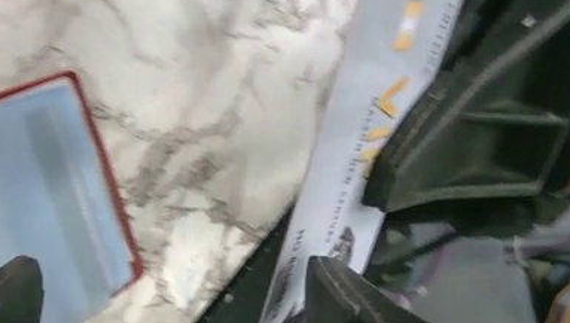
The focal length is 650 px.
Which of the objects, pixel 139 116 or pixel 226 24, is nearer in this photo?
pixel 139 116

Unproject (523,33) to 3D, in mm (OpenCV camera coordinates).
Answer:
(63, -34, 181)

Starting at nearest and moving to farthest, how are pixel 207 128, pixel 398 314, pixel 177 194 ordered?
pixel 398 314
pixel 177 194
pixel 207 128

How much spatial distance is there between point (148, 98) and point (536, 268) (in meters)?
0.728

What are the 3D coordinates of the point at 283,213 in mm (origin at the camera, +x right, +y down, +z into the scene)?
(-2, 34, 424)

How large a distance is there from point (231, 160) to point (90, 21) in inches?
4.78

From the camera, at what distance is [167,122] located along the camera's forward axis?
339 millimetres

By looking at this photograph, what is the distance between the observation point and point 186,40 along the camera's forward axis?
0.361 meters

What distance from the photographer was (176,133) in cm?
34.4

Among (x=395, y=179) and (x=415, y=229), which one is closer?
(x=395, y=179)

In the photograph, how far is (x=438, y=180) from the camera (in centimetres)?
18.5

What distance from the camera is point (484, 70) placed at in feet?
0.576

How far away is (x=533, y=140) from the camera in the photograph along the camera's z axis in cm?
21.1

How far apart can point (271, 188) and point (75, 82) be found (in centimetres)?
16.7

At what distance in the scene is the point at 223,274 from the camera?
36.6cm

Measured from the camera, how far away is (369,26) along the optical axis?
144 millimetres

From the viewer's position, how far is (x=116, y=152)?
0.306 metres

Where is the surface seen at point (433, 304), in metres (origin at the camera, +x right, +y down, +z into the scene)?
(0.136, 0.133, 0.613)

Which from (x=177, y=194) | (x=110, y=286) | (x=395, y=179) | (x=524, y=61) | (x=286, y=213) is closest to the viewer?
(x=395, y=179)

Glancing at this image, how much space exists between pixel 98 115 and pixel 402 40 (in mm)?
188

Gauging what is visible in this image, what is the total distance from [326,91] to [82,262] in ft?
0.877

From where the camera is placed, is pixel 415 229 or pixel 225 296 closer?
pixel 225 296

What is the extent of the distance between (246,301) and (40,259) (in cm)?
15.7
